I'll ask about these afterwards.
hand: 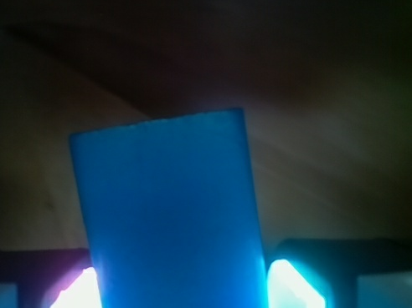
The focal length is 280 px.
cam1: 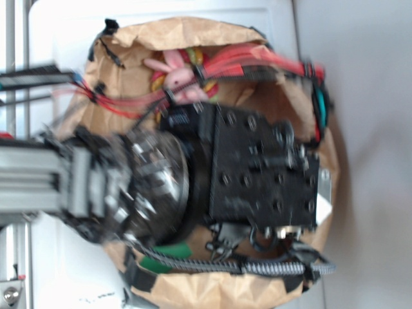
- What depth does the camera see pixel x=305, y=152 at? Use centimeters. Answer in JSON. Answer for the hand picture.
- {"value_cm": 11.1}
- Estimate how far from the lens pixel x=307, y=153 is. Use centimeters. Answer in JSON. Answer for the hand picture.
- {"value_cm": 11.1}
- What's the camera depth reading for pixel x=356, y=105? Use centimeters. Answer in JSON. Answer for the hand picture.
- {"value_cm": 11.4}
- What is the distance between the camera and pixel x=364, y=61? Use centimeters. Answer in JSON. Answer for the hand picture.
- {"value_cm": 11.6}
